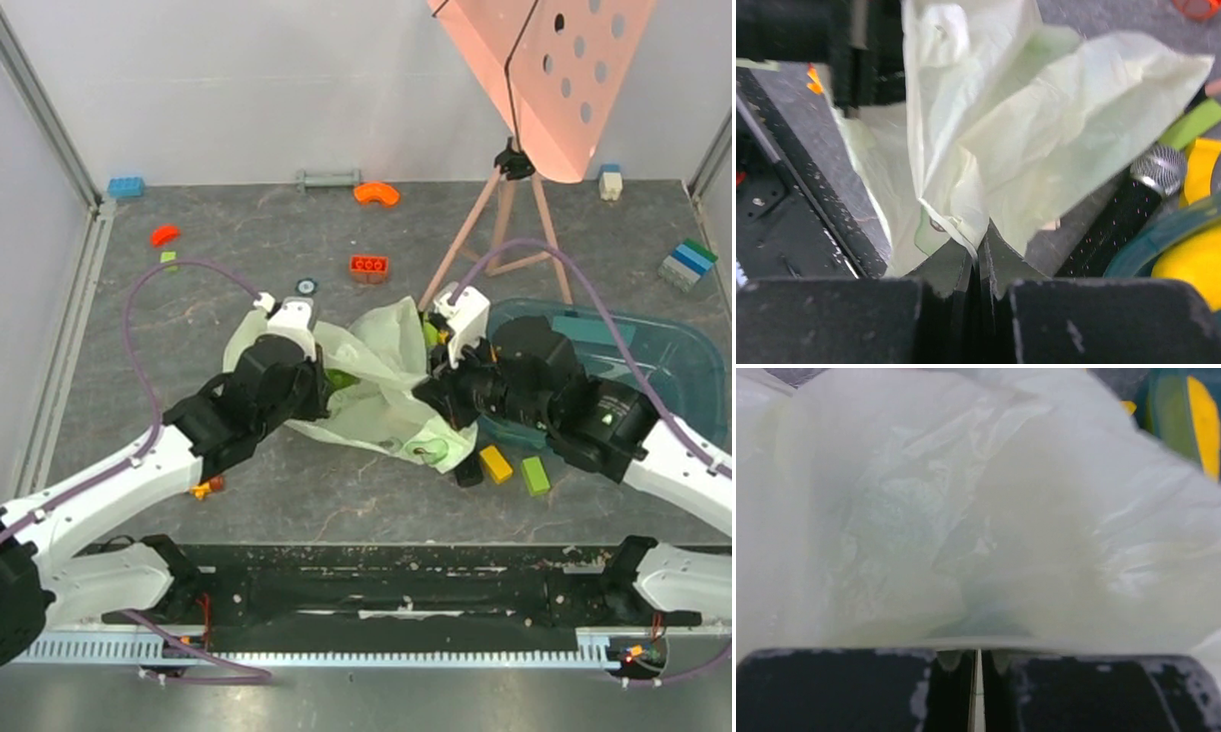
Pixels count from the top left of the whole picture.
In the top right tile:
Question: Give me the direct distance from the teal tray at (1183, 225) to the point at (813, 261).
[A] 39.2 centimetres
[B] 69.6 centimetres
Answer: A

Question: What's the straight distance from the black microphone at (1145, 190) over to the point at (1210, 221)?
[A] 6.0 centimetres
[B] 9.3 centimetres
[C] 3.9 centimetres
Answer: A

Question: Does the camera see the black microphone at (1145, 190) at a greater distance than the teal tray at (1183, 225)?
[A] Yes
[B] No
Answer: A

